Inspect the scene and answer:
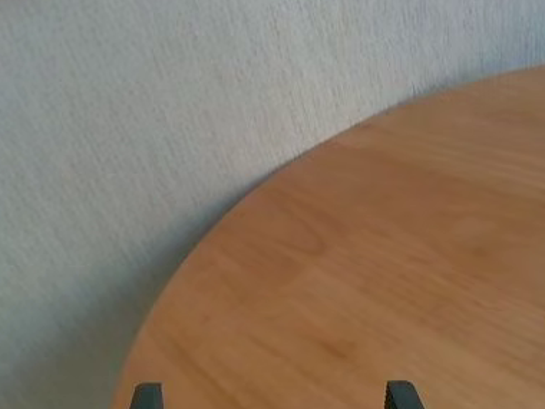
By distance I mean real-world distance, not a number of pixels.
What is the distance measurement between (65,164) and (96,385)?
0.23 metres

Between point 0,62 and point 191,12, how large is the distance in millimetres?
139

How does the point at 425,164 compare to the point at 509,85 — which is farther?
the point at 509,85

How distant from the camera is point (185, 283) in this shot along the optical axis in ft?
1.37

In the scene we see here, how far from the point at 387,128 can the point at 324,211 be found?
11.6 cm

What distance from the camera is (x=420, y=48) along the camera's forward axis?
1.714ft

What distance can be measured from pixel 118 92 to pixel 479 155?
27.5 centimetres

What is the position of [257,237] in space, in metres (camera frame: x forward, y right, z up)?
(0.435, -0.012, -0.026)

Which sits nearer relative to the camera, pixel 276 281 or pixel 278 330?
pixel 278 330

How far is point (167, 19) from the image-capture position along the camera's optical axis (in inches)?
16.31

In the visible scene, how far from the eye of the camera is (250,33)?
447mm

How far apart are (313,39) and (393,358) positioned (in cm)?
27.4

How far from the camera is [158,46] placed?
42.0 centimetres

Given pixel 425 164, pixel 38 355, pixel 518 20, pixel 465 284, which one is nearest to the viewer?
pixel 465 284

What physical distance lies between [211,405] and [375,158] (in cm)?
24.9

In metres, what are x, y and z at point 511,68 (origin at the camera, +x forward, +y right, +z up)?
(0.577, 0.234, 0.133)

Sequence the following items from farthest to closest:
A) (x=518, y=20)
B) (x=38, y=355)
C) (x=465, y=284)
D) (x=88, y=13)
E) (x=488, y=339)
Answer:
(x=518, y=20), (x=38, y=355), (x=88, y=13), (x=465, y=284), (x=488, y=339)

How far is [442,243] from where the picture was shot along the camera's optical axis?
37.4cm

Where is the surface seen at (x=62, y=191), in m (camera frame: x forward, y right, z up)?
(0.435, -0.165, 0.010)

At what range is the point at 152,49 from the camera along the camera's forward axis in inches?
16.50

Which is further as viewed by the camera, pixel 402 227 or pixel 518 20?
pixel 518 20

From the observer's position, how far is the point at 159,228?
48.6cm

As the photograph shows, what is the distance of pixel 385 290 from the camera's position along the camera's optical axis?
0.35 metres
